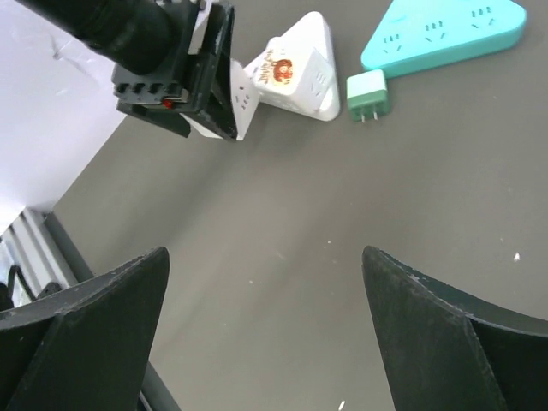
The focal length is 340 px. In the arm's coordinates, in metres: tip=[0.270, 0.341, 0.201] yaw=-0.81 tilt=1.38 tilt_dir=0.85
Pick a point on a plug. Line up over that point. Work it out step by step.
Plug: pixel (368, 102)
Going straight down, the gripper lands at: (353, 320)
Gap right in the picture ≈ 0.047 m
Gap up in the picture ≈ 0.212 m
Picture right, in the arm's axes = (cos(yaw), sin(yaw)) = (cos(-0.81), sin(-0.81)) = (0.689, -0.724)
Picture up, in the arm's axes = (-sin(yaw), cos(yaw)) = (0.724, 0.689)
Move = gap right × picture right + gap up × picture up = 0.047 × (0.689, -0.724) + 0.212 × (0.724, 0.689) = (0.186, 0.112) m
New position = tip + move = (0.270, 0.341) + (0.186, 0.112) = (0.456, 0.453) m
Distance to move = √(0.186² + 0.112²) = 0.217 m
Lined up before the move (within 0.02 m)? 0.217 ≥ 0.02, so no
